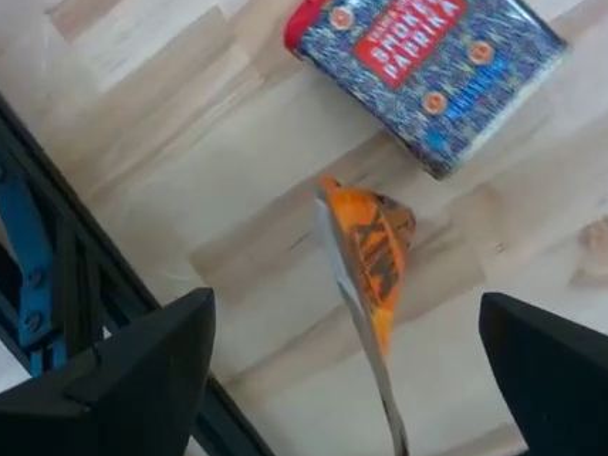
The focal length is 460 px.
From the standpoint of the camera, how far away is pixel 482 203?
217 millimetres

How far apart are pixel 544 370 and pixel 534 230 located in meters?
0.153

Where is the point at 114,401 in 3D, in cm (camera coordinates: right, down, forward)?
(-2.6, 2.4, 6.3)

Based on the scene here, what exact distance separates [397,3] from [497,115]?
0.053 m

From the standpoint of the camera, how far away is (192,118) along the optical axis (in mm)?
221

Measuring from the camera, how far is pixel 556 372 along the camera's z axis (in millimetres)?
79

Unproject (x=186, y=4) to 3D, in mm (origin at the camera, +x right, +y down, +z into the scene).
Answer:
(-53, -101, 207)

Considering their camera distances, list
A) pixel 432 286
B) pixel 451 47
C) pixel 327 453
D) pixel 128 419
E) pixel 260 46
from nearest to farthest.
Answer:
1. pixel 128 419
2. pixel 451 47
3. pixel 260 46
4. pixel 432 286
5. pixel 327 453

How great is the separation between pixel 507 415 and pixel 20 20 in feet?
1.037

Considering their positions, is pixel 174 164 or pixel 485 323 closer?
pixel 485 323

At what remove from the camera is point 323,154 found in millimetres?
219

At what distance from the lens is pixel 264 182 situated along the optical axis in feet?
0.739

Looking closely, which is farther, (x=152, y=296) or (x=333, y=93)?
(x=152, y=296)

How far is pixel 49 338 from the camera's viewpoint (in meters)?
0.182

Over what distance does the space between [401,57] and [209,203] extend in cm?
11.7

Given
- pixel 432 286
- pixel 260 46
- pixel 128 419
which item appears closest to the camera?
pixel 128 419

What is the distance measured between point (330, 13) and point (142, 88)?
0.105 metres

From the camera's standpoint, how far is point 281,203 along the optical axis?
22.7 centimetres

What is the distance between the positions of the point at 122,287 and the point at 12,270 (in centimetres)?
6.9

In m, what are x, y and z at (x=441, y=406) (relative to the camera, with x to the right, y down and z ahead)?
(0.074, 0.097, 0.248)

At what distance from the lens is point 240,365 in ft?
0.832

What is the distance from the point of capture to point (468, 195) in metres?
0.216

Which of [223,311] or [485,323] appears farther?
[223,311]
